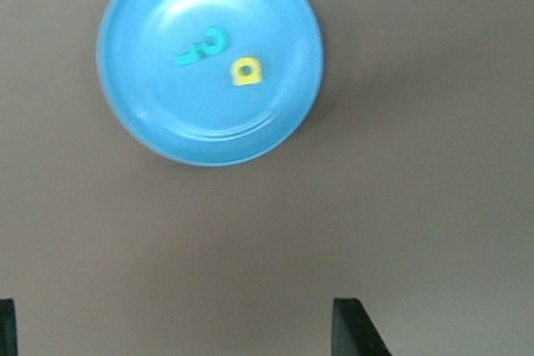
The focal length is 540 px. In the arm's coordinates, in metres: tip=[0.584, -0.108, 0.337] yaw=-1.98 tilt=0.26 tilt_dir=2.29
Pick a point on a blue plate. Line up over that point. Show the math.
Blue plate: at (164, 129)
Where the gripper would land: (239, 59)
Error right in the image ≈ -0.069 m
Error up in the image ≈ -0.066 m
Image right, in the arm's axes = (cos(yaw), sin(yaw)) = (cos(-1.98), sin(-1.98)) = (-0.398, -0.917)
Image up, in the arm's axes = (-sin(yaw), cos(yaw)) = (0.917, -0.398)
Move = error right * image right + error up * image up = -0.069 * (-0.398, -0.917) + (-0.066) * (0.917, -0.398) = (-0.033, 0.090) m
New position = tip + move = (0.584, -0.108) + (-0.033, 0.090) = (0.551, -0.018) m
Length of the move = sqrt((-0.033)^2 + 0.090^2) = 0.096 m
Lined up already (within 0.02 m)? 0.096 >= 0.02, so no
